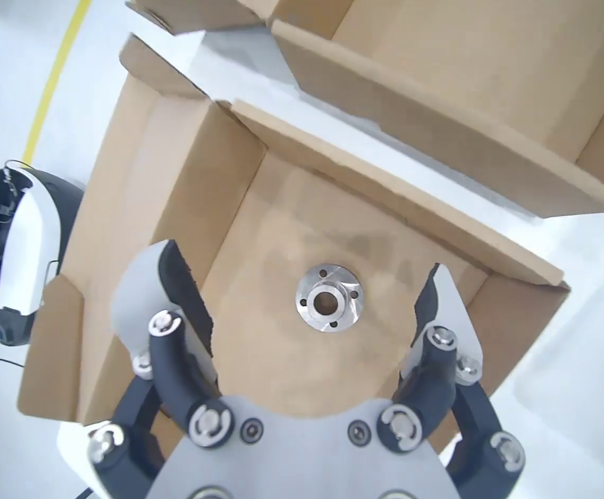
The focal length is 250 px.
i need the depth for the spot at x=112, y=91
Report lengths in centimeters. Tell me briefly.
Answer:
In camera coordinates, the spot at x=112, y=91 has a depth of 112.6 cm.
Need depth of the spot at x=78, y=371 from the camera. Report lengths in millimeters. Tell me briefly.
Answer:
The estimated depth of the spot at x=78, y=371 from the camera is 254 mm.
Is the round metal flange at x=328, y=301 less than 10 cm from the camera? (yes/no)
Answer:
No
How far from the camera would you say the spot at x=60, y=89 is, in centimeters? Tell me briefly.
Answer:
The spot at x=60, y=89 has a depth from the camera of 120.3 cm.
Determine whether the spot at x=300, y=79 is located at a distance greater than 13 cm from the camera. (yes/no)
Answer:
Yes
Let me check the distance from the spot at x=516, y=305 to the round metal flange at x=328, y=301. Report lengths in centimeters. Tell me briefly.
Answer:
distance from the spot at x=516, y=305 to the round metal flange at x=328, y=301 is roughly 11.9 cm
